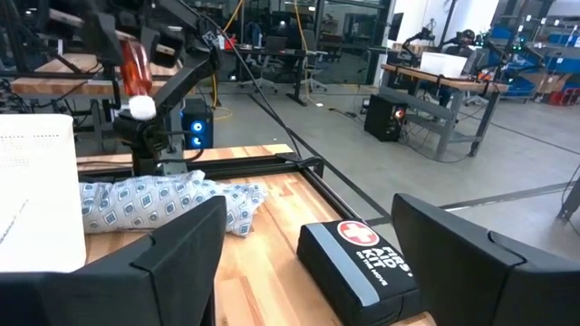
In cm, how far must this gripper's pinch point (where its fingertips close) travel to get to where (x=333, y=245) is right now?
34.8

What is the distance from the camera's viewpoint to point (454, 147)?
12.151 ft

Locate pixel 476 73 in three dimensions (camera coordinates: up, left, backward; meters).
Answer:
(0.904, -1.923, -3.014)

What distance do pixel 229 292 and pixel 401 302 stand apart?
0.234 m

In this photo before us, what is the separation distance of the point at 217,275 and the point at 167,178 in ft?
0.657

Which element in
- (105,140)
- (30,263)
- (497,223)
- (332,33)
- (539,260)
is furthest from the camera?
(332,33)

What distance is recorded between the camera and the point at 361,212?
2.229m

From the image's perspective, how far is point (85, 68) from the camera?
1636 millimetres

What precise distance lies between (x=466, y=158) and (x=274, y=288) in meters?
3.653

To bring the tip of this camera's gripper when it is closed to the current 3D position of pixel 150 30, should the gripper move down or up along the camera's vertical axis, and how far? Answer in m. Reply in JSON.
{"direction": "up", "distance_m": 0.217}

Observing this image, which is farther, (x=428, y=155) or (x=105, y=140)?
(x=428, y=155)

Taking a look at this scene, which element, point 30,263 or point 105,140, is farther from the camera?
point 105,140

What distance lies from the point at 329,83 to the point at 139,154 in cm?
567.0

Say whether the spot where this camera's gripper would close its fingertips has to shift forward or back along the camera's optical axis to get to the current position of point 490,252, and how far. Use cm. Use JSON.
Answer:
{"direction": "back", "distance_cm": 4.5}

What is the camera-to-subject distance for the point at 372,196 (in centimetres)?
245.7

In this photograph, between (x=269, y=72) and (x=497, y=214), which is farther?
(x=269, y=72)

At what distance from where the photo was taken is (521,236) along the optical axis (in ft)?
7.094

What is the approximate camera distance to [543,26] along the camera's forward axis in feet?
16.516

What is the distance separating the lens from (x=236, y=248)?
50.3cm

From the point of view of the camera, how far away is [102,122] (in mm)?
2623

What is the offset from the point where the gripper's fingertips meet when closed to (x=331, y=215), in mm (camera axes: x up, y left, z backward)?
(-95, -76, -509)

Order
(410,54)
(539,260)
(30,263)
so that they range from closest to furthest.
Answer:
1. (539,260)
2. (30,263)
3. (410,54)

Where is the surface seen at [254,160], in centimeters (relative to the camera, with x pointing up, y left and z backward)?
(0.2, 9.4, -78.5)

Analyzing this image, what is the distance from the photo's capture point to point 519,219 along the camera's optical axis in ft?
7.767

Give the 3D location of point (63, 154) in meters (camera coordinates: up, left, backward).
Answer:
(0.010, 0.307, -0.397)

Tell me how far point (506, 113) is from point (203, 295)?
6.772m

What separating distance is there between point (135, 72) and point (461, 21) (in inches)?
183.60
